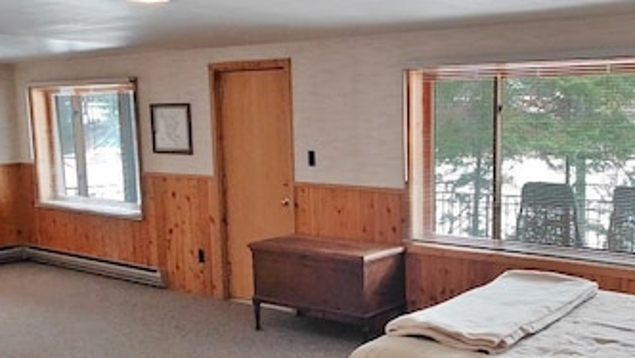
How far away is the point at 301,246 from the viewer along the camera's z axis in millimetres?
4830

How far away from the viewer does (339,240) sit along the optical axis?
5.01 metres

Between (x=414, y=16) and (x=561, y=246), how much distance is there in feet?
5.26

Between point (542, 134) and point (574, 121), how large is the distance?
0.22 metres

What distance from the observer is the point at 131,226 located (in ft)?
22.1

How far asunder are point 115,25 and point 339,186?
175 centimetres

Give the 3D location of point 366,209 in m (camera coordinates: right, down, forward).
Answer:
(0.35, 0.22, 4.95)

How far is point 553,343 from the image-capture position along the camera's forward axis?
8.24ft

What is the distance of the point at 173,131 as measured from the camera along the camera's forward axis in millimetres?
6227

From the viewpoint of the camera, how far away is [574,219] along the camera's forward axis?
4.00 m

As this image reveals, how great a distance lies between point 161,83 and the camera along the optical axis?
624 centimetres

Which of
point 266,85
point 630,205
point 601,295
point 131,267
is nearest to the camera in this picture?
point 601,295

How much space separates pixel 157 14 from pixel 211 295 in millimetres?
2772

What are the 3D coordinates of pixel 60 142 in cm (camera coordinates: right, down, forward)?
(-261, -35, 785)

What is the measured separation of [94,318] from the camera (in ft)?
18.1

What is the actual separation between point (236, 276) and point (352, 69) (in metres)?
2.09

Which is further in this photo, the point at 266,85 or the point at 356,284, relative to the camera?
the point at 266,85

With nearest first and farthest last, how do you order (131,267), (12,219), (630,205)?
(630,205)
(131,267)
(12,219)

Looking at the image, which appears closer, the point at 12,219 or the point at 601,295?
the point at 601,295

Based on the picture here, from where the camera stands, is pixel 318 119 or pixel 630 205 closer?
pixel 630 205

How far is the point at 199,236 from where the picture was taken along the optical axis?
6.12 metres

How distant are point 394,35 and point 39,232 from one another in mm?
4941

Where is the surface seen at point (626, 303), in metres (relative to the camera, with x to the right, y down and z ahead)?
(1.40, 0.56, 2.99)
